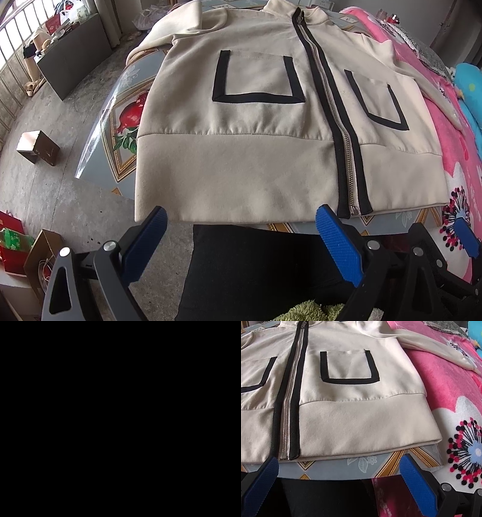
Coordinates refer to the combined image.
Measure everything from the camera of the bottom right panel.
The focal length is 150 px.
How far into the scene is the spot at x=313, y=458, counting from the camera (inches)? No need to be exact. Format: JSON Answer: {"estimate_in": 7}
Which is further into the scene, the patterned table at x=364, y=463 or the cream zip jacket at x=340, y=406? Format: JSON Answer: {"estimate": "cream zip jacket"}
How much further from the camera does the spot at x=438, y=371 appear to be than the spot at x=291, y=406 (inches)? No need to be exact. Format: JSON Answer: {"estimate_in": 5}
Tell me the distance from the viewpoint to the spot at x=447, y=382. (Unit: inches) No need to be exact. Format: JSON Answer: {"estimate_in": 12}
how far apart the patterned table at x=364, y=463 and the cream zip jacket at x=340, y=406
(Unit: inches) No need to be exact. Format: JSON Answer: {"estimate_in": 4}
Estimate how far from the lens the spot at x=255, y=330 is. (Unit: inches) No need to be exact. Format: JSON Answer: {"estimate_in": 16}
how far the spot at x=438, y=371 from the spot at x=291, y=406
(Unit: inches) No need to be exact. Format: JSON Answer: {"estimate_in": 14}
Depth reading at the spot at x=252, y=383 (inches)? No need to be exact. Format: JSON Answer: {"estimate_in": 9}
